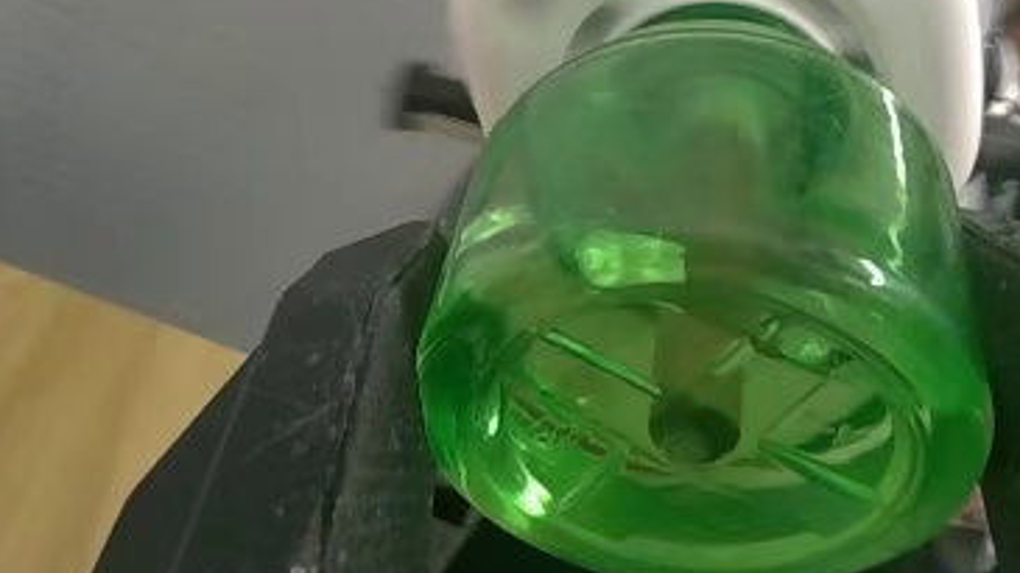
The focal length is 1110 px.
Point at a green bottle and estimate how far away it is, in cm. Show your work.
Position in the image: (700, 367)
Edges: (420, 354), (963, 260)
Apparent size = √((963 - 420)² + (354 - 260)²) = 551 px
True size ≈ 4.2 cm
Depth = focal length × true size / apparent size = 1110 × 4.2 / 551 = 8.5 cm
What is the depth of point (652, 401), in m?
0.085
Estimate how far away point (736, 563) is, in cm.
9.1
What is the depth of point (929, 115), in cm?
10.8
